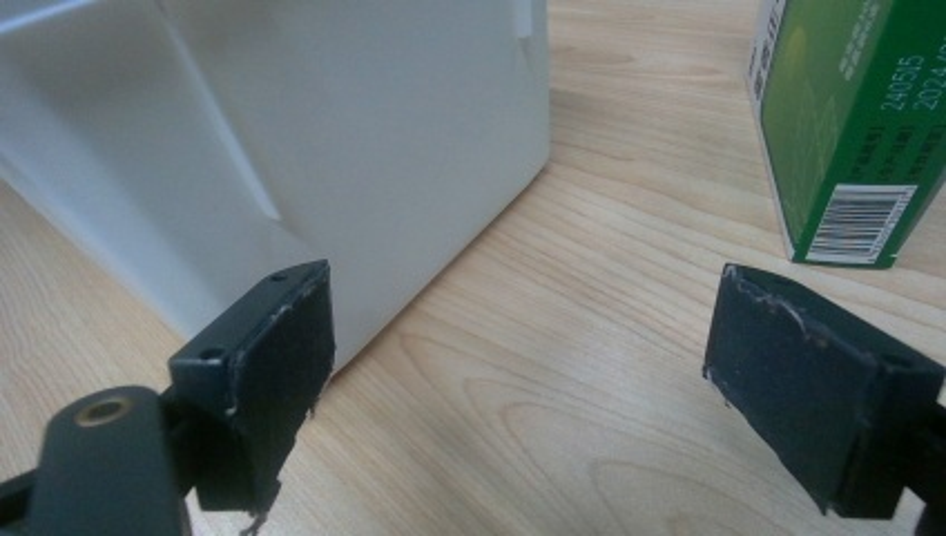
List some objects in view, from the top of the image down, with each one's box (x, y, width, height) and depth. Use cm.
green carton box: [747, 0, 199, 268], 12.6 cm
white plastic box: [0, 0, 549, 366], 9.5 cm

